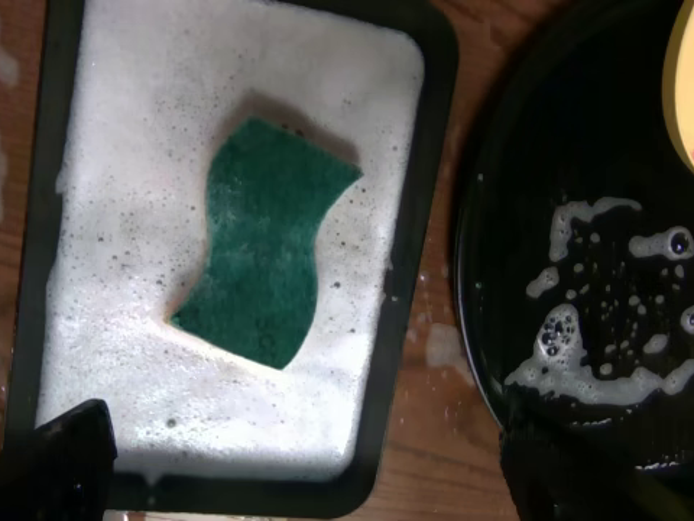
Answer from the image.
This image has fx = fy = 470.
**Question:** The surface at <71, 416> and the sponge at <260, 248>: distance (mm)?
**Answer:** 163 millimetres

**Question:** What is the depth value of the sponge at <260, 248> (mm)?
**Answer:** 238 millimetres

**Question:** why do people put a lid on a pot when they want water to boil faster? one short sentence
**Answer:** the lid traps heat and steam, so less energy escapes and the water heats up quicker.

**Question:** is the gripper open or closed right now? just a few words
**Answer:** it's open

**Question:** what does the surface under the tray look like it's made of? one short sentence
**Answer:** it looks like it's made of wood.

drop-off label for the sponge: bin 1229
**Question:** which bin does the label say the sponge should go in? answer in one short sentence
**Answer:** the label says it should go in bin 1229.

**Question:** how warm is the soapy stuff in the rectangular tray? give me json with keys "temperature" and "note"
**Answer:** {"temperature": null, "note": "can't tell the temperature from a photo"}

